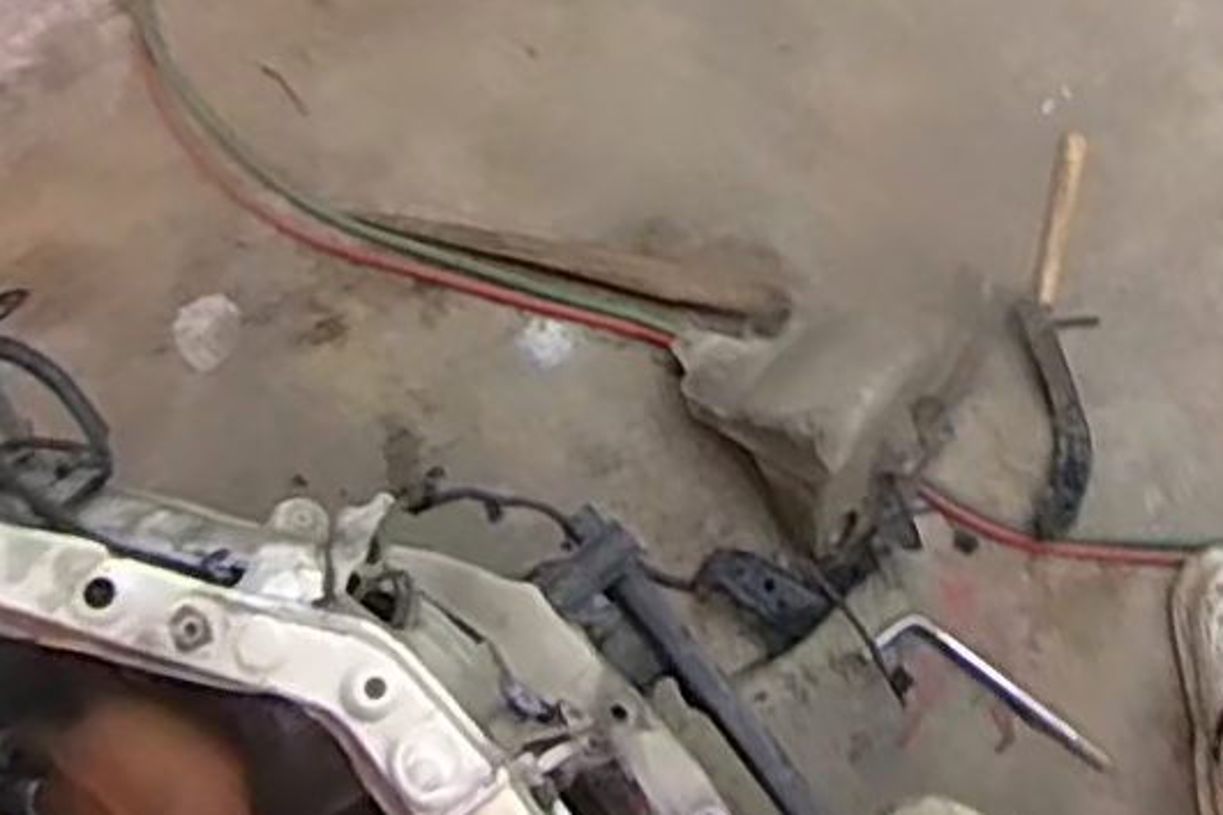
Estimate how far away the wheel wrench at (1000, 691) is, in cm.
143.8
